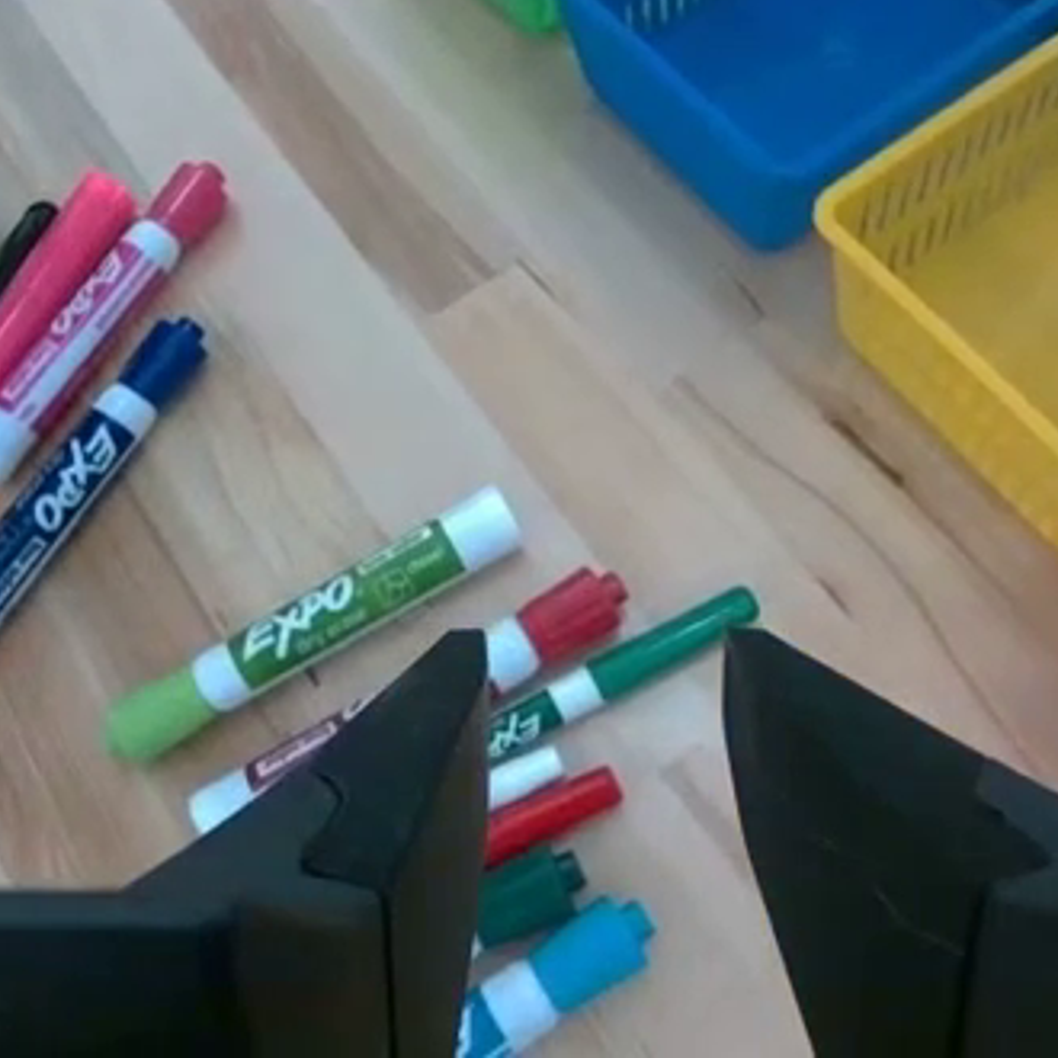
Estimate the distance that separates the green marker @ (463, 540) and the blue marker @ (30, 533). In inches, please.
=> 4.8 inches.
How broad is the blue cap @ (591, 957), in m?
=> 0.017 metres.
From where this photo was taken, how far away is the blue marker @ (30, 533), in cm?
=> 29.0 centimetres.
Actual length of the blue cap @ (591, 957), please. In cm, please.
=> 2.9 centimetres.
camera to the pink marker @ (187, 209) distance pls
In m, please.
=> 0.329 metres.
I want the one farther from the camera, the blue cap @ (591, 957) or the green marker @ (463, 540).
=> The green marker.
